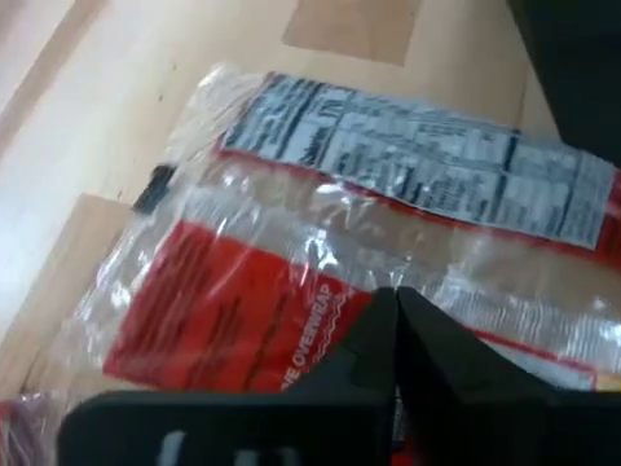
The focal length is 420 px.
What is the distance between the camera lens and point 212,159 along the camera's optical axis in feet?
0.41

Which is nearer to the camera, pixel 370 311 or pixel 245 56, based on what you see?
pixel 370 311

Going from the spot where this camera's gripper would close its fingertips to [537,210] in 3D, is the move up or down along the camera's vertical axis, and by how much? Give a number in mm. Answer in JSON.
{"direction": "up", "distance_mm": 25}

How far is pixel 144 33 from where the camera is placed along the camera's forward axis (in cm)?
14.8

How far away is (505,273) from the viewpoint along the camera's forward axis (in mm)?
104

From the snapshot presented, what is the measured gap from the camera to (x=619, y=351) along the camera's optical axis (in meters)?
0.10

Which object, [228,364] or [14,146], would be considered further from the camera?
[14,146]

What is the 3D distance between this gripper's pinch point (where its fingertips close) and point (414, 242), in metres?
0.02

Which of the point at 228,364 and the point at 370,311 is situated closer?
the point at 370,311

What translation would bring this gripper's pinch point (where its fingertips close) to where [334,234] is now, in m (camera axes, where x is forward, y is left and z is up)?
(0.007, 0.015, 0.019)

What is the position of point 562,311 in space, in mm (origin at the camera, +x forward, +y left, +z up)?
(100, -64, -20)

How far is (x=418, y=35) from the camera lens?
139 mm

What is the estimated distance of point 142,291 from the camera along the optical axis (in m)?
0.12

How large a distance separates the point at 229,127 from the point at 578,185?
101 millimetres

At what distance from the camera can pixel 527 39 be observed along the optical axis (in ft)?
0.37

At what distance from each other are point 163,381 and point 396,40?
0.410 ft

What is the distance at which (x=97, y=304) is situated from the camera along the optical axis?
0.378 feet

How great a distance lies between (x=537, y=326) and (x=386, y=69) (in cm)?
9.1

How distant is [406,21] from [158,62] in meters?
0.09

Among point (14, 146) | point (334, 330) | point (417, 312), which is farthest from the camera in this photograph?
point (14, 146)

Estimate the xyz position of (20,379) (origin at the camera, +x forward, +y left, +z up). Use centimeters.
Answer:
(11.1, 7.2, -3.7)

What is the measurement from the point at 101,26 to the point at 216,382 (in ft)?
0.41

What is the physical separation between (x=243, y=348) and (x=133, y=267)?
38 mm

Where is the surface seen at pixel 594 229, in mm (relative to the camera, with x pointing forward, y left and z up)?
(103, -76, 1)

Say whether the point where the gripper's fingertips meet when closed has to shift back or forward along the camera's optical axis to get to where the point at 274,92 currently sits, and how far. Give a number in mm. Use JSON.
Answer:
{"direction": "forward", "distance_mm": 23}

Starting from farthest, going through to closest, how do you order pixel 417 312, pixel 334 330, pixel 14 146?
pixel 14 146, pixel 334 330, pixel 417 312

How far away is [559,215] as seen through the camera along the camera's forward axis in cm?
10.5
